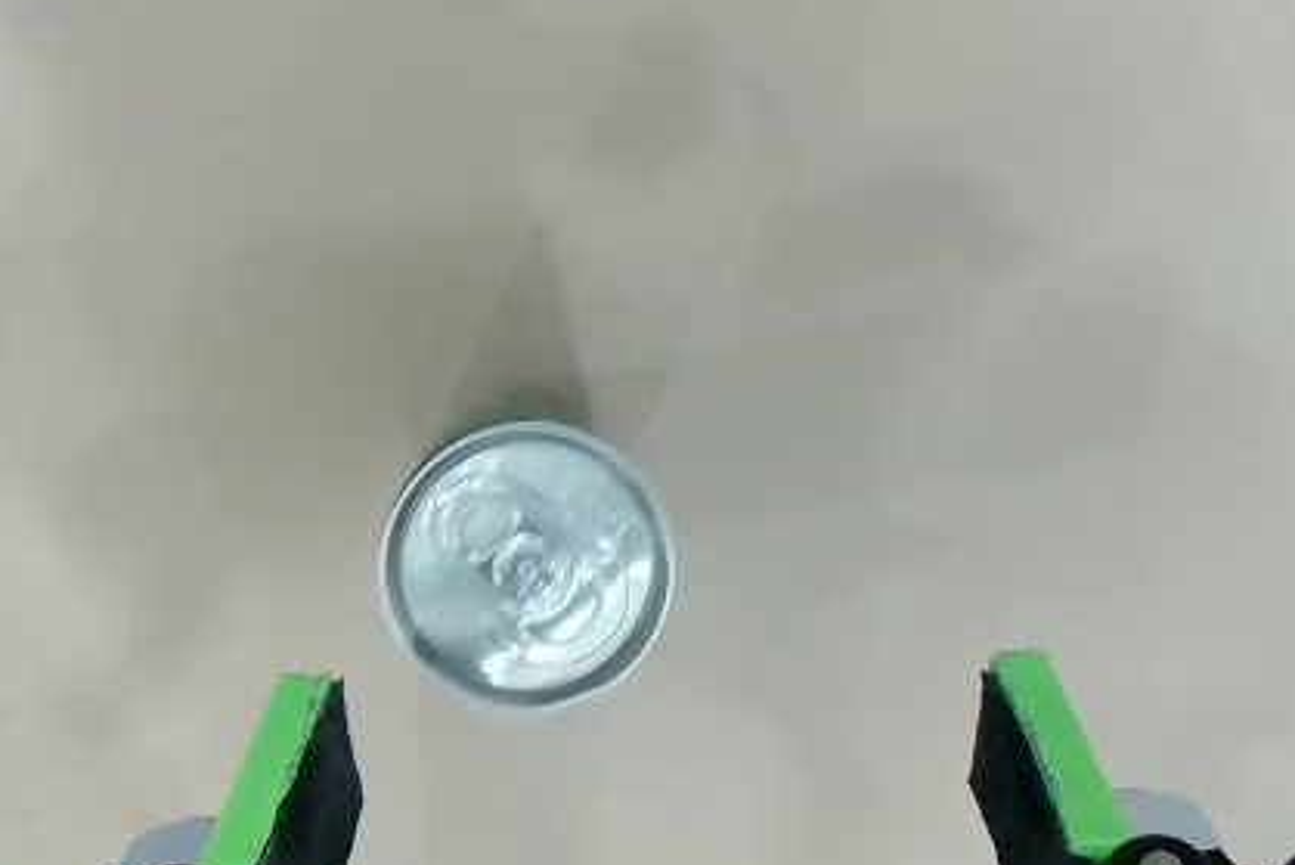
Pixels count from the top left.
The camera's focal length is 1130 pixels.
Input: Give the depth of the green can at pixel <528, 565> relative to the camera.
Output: I'd say 19.3 centimeters.
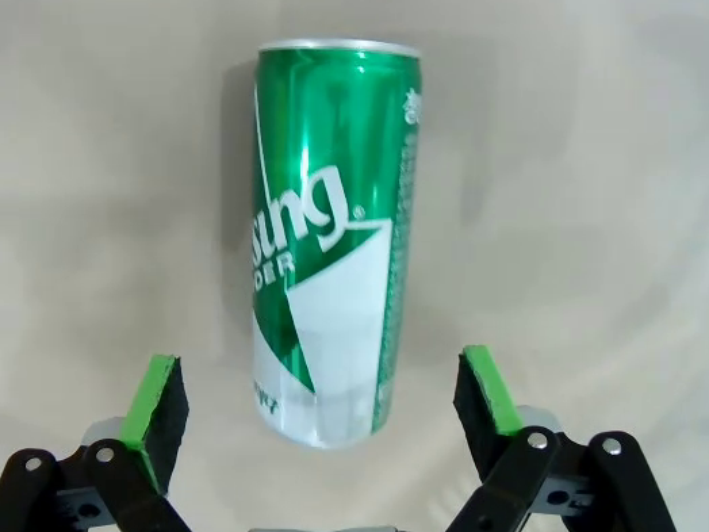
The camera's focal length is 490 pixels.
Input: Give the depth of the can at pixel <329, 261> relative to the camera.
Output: I'd say 13.6 centimeters.
